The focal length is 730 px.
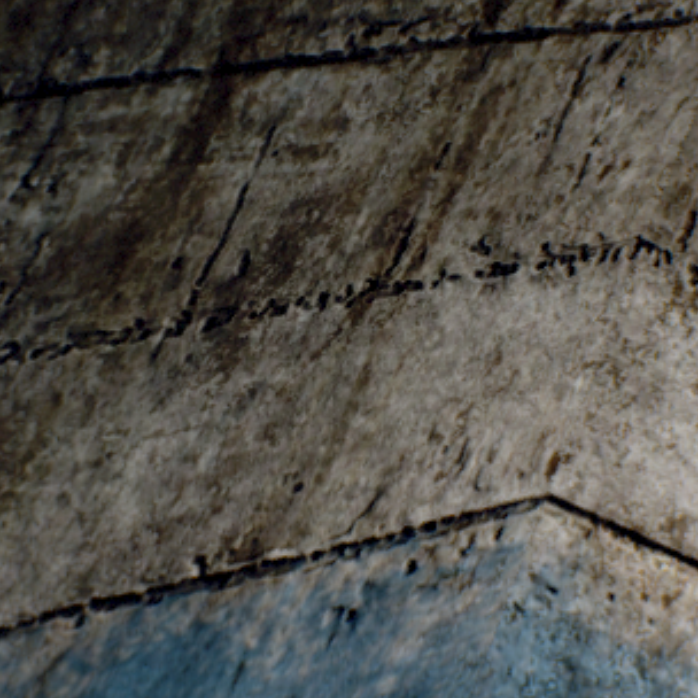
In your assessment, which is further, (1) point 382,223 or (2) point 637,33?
(2) point 637,33

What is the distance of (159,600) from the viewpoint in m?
0.78

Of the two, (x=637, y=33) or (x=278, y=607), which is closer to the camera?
(x=278, y=607)

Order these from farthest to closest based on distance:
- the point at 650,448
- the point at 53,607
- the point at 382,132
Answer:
the point at 650,448, the point at 382,132, the point at 53,607

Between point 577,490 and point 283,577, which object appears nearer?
point 283,577

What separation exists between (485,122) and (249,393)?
0.43m

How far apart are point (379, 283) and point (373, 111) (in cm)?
20

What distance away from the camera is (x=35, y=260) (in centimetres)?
77

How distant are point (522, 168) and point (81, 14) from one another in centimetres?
53

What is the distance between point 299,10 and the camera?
2.66 ft

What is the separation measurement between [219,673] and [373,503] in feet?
0.80

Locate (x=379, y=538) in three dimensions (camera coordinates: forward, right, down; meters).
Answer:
(0.84, 0.03, 0.21)

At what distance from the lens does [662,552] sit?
2.99ft

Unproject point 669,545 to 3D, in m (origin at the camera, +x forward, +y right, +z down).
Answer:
(0.91, 0.38, 0.23)

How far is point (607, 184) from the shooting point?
92 cm

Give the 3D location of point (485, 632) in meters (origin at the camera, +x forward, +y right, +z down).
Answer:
(0.86, 0.15, 0.32)

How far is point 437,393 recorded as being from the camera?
86 centimetres

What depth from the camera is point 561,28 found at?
89 centimetres

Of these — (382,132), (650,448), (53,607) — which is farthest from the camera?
(650,448)

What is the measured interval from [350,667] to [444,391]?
32 centimetres

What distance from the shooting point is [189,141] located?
2.62 feet

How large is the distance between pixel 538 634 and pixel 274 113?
2.20 ft

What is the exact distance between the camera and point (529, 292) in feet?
2.92
